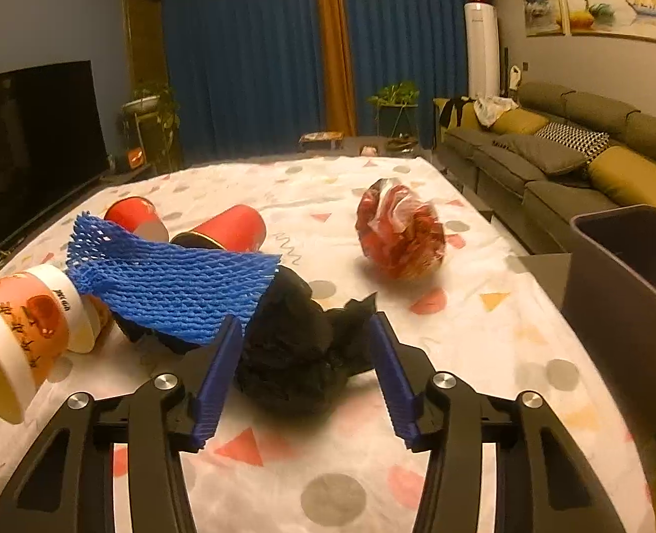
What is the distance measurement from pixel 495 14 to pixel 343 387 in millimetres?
3550

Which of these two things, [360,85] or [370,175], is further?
[360,85]

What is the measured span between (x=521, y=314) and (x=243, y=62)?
3299 mm

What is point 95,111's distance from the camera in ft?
4.55

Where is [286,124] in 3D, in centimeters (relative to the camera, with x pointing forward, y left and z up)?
(295.9, 41.1, 147.0)

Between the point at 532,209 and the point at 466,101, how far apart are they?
5.102 feet

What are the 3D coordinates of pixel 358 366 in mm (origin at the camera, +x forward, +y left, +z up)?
(165, -17, -55)

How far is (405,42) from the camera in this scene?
2474 mm

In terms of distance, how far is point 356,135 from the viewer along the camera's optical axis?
302.2 centimetres

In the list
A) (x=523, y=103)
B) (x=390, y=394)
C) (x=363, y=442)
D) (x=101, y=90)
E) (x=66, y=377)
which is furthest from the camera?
(x=523, y=103)

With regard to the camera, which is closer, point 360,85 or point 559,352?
point 559,352

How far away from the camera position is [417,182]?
1.529 ft

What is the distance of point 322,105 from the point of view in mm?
2861

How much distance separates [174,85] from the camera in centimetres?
262.8

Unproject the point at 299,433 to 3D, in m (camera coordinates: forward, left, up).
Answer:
(0.155, 0.014, -0.093)

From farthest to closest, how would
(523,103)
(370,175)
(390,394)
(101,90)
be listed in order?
(523,103) > (101,90) > (370,175) > (390,394)

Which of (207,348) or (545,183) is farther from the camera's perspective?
(545,183)

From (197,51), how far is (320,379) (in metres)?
3.50

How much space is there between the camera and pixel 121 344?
209mm

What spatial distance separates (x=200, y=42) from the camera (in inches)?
94.22

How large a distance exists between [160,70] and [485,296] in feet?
11.38

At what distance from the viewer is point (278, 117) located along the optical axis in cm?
291.8

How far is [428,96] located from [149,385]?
344.3 cm
